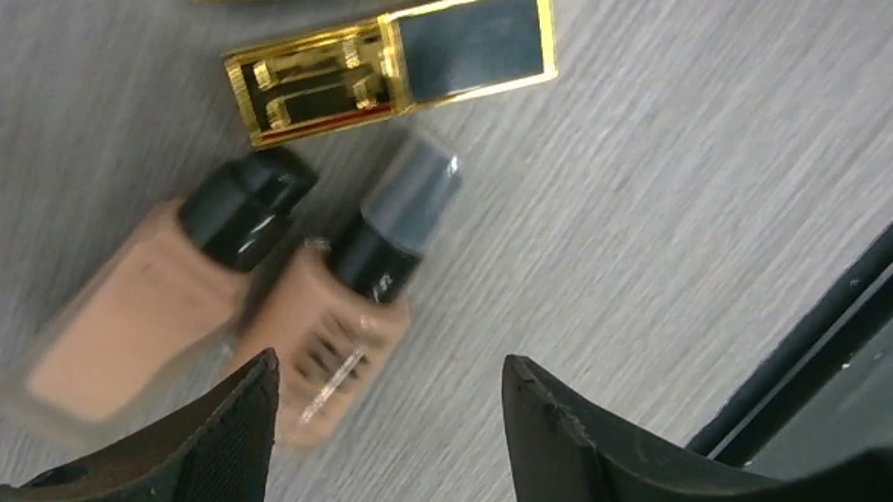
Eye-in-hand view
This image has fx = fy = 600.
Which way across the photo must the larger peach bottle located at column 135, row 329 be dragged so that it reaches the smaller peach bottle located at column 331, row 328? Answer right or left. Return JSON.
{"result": "right"}
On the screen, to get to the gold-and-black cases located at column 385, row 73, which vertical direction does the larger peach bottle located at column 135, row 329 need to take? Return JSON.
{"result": "up"}
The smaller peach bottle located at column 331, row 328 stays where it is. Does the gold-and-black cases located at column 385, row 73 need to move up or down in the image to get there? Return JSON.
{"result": "down"}
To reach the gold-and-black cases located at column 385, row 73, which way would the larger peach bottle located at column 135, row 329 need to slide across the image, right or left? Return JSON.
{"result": "right"}
